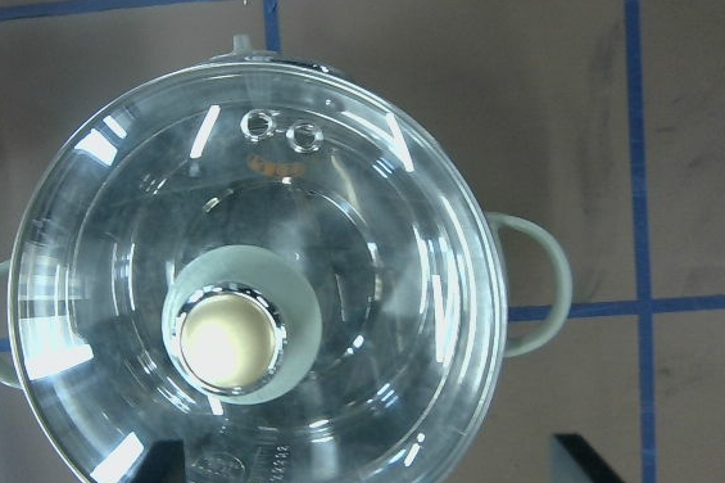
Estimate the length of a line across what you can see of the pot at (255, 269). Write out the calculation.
Actual size ~ 24.5 cm
Edge pixels: (57, 156), (457, 461)
Size in pixels = sqrt((457 - 57)**2 + (461 - 156)**2) = 503 px
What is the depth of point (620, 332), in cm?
41.2
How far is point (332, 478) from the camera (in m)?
0.313
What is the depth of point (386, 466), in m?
0.302
